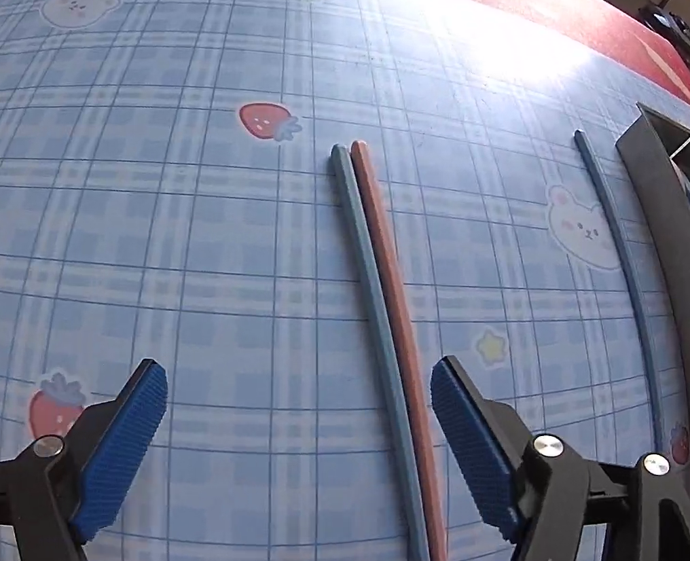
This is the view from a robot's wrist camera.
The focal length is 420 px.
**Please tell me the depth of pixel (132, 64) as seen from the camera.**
Maybe 18.1 centimeters.

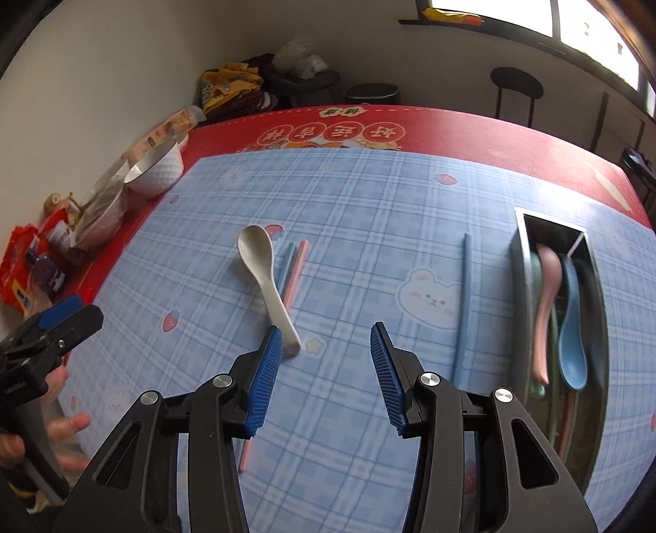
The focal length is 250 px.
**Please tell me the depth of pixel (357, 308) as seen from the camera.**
Maybe 21.1 centimeters.

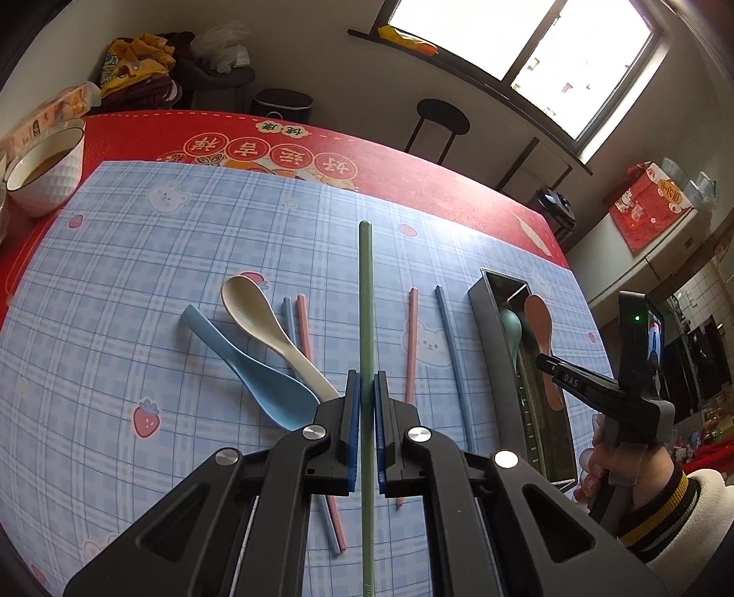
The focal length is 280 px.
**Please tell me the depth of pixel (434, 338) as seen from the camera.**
Maybe 29.6 centimeters.

